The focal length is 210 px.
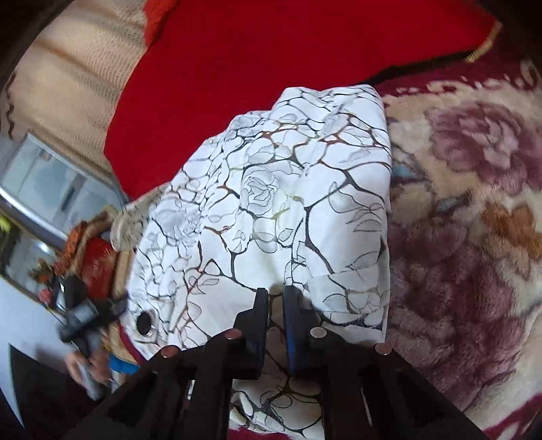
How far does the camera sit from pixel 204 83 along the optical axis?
0.375 metres

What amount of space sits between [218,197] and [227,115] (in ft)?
1.001

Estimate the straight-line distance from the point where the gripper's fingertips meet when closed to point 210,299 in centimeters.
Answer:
4.8

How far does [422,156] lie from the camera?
0.131m

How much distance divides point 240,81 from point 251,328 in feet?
1.487

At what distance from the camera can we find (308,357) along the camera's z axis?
0.067m

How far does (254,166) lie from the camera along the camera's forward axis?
0.174m

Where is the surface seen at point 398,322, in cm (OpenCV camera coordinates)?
(7.4, 5.0, 9.9)

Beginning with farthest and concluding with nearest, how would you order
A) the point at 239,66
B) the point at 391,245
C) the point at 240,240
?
the point at 239,66 → the point at 240,240 → the point at 391,245

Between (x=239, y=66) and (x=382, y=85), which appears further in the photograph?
(x=239, y=66)

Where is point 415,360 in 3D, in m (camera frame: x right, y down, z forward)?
(0.079, 0.068, 0.080)

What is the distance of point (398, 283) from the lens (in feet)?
0.362

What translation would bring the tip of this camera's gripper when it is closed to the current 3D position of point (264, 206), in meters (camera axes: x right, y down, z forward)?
(-0.007, -0.059, 0.024)

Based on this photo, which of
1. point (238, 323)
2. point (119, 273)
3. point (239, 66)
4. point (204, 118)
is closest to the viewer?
point (238, 323)

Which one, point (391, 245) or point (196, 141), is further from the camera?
point (196, 141)

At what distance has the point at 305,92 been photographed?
7.38 inches

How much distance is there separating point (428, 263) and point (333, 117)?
14.0cm

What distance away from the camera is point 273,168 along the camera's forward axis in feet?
0.533

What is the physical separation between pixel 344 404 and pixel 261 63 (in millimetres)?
474

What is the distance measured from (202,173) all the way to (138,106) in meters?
0.588

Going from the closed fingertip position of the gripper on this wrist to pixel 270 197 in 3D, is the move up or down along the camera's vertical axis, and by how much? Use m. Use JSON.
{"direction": "up", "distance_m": 0.066}

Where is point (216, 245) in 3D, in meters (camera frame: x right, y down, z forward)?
(-0.047, 0.007, 0.169)

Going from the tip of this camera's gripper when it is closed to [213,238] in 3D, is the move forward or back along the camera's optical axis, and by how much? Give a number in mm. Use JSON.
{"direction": "forward", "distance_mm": 46}

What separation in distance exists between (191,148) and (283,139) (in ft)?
1.337

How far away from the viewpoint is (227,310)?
12.8 centimetres

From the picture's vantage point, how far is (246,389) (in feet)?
0.295

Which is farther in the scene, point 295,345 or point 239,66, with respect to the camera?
point 239,66
